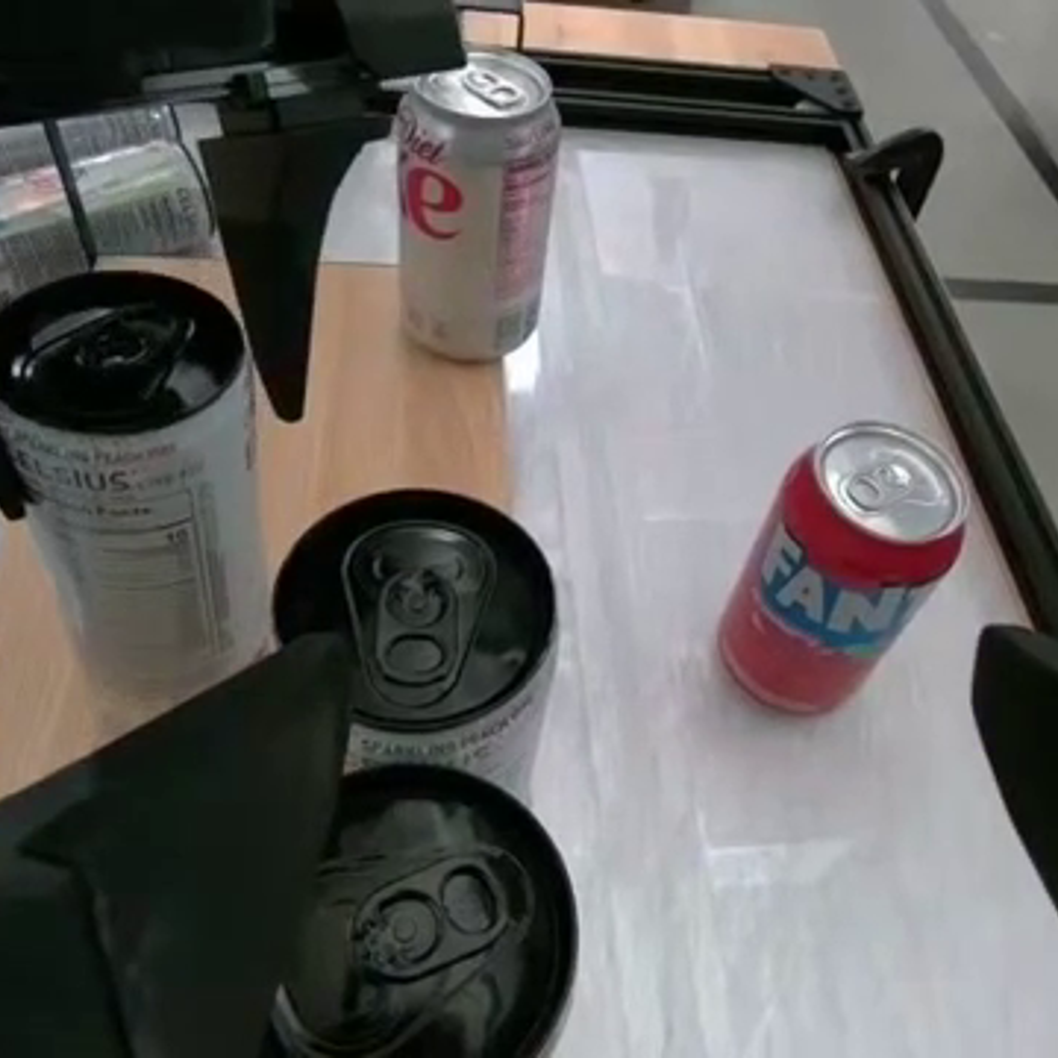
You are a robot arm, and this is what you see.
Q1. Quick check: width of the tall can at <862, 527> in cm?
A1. 5.9

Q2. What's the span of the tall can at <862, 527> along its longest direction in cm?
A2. 12.2

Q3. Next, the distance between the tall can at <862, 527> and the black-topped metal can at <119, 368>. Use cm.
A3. 22.5

